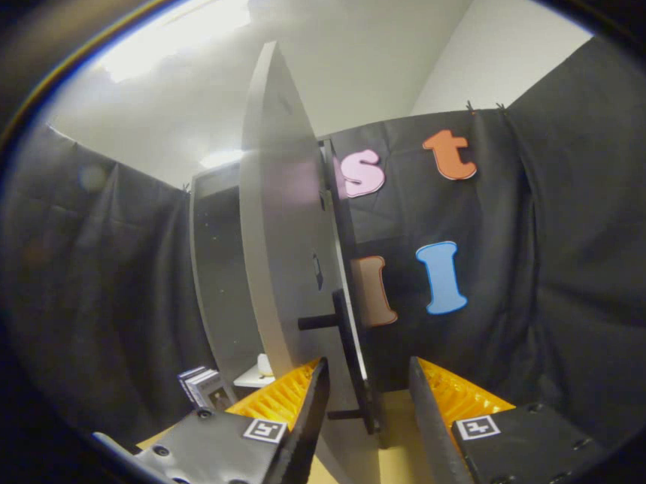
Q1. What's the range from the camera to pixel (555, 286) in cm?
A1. 59.6 cm

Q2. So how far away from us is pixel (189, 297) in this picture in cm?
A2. 105.3 cm

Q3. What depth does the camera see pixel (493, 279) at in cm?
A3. 76.6 cm

